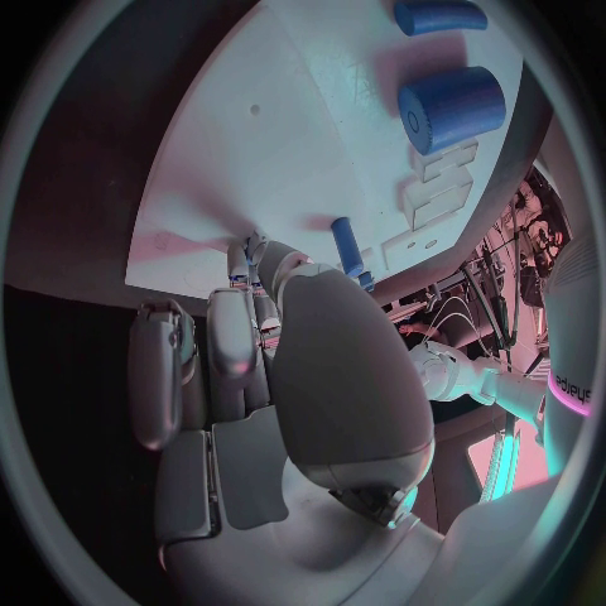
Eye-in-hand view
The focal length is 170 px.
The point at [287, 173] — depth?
3.7 in
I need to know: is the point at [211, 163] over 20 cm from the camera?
nope
